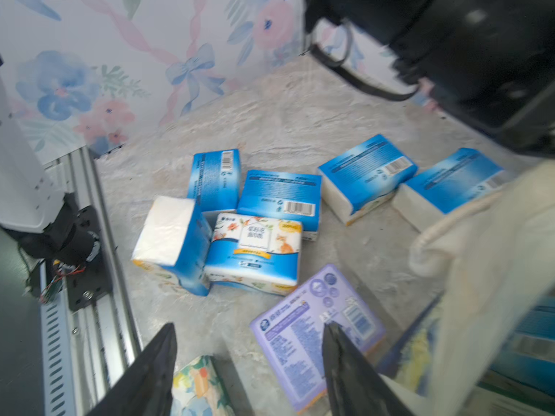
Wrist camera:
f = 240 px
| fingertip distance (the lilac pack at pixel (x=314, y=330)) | 23.6 cm. |
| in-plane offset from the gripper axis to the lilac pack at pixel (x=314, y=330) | 7.1 cm right; 17.9 cm down. |
